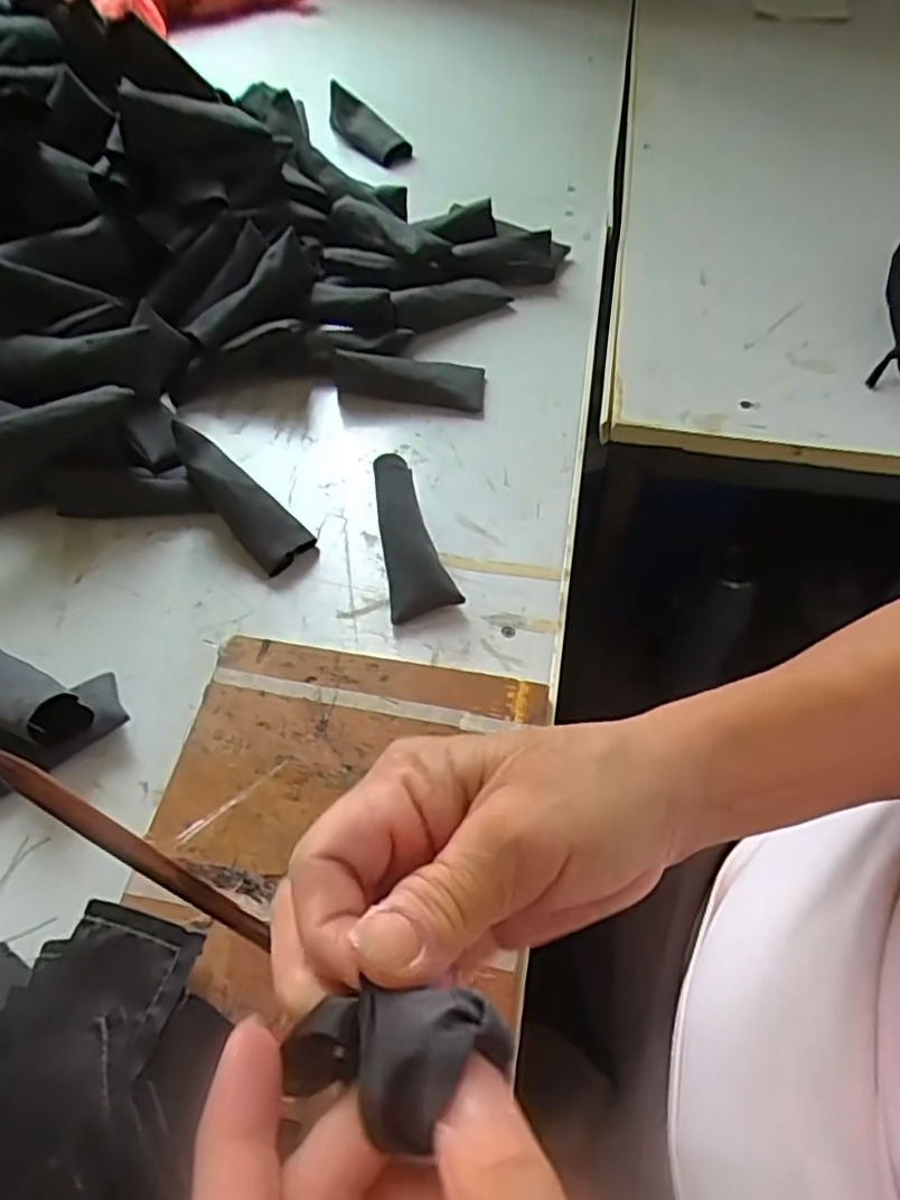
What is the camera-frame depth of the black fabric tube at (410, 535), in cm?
43.8
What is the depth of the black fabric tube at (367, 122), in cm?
71.7
